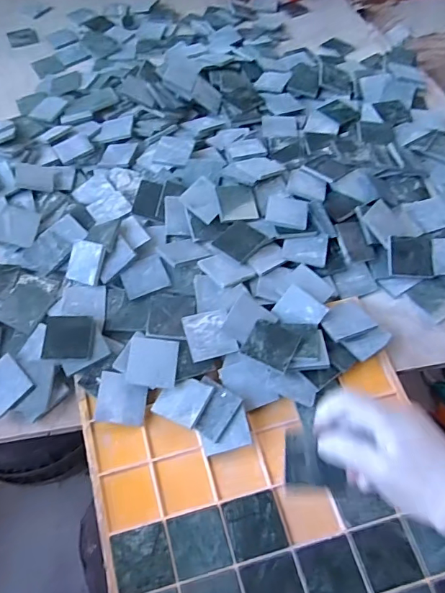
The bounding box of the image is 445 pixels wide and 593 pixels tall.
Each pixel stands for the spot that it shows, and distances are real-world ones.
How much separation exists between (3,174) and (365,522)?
58.9 centimetres

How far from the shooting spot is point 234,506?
41.7cm

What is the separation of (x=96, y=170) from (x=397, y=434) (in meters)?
0.51

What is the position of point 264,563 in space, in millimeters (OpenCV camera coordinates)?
(36, 233, 394)

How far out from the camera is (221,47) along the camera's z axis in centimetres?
79.3

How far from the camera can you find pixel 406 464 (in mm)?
323

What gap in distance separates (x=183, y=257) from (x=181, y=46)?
48.9 centimetres

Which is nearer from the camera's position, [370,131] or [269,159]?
[269,159]

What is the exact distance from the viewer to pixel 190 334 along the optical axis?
1.518ft

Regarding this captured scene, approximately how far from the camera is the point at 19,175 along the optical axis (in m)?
0.59

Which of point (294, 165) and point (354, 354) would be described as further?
point (294, 165)

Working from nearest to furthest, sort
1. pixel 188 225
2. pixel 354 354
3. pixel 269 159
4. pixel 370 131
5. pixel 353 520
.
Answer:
1. pixel 353 520
2. pixel 354 354
3. pixel 188 225
4. pixel 269 159
5. pixel 370 131

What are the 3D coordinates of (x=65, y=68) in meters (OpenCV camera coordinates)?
(-0.281, -0.407, 0.775)

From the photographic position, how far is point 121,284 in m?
0.51

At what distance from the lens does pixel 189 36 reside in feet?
2.71

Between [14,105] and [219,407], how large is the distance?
627 millimetres

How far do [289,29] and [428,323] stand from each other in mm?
653

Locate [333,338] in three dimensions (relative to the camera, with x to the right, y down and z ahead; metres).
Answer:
(0.113, 0.043, 0.474)

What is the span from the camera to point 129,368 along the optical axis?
0.45 meters

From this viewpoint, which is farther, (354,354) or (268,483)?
(354,354)

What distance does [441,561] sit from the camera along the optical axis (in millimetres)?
405

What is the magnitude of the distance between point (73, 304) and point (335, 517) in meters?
0.35

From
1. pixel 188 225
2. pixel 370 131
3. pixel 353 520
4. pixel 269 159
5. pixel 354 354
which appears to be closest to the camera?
pixel 353 520
